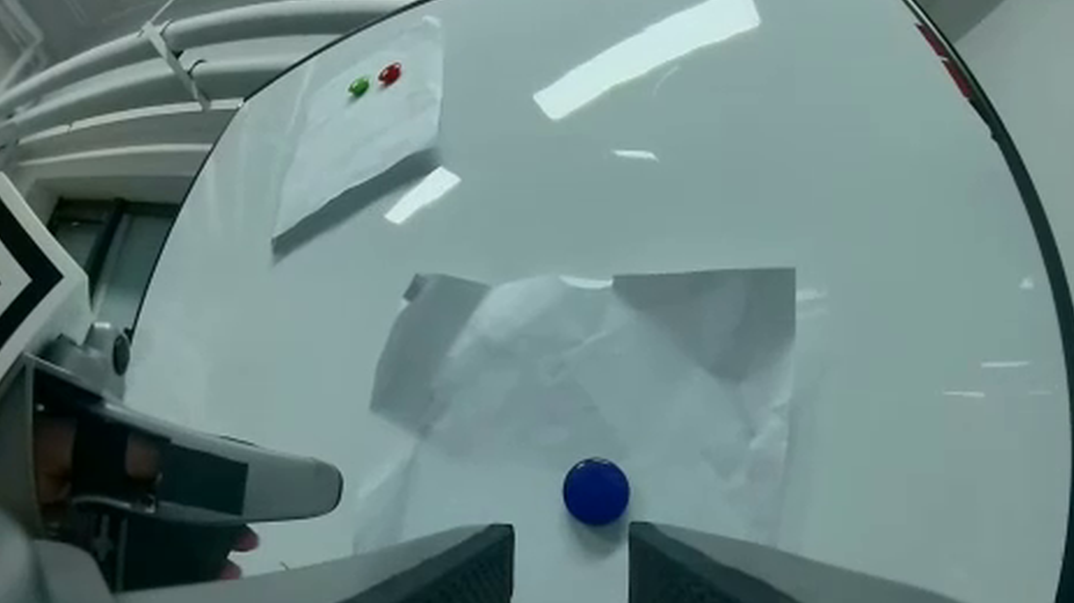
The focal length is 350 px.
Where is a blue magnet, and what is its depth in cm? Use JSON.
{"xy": [599, 492], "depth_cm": 14.5}
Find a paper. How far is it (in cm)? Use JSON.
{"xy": [599, 367], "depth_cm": 16.4}
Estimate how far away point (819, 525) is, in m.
0.12
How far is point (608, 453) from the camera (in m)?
0.15
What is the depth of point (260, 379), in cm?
22.9
